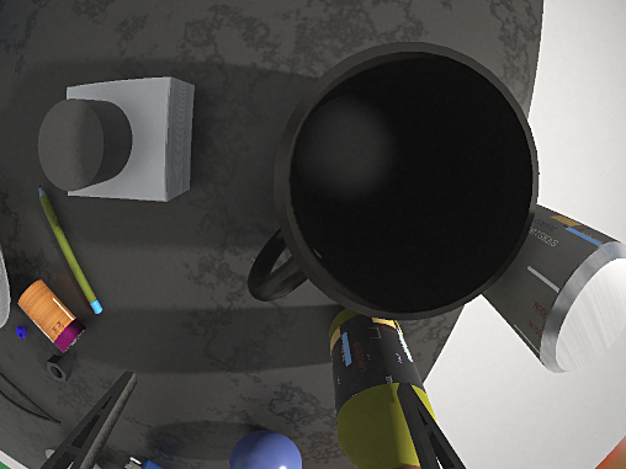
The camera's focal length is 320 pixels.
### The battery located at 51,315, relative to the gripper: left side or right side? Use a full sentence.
Measured against the claw, the battery located at 51,315 lies left.

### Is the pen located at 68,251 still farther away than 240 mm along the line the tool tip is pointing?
no

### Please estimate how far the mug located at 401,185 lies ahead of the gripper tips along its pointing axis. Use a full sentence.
The forward distance from the fingertips along the tool axis to the mug located at 401,185 is 10.6 cm.

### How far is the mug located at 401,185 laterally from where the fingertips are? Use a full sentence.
The side-to-side move that centers the gripper on the mug located at 401,185 is 7.7 cm to the right.

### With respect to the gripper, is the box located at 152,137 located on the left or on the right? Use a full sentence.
With the gripper as reference, the box located at 152,137 sits to the left.

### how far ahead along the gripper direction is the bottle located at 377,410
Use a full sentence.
The along-axis distance from the fingertips to the bottle located at 377,410 works out to 1.4 cm.

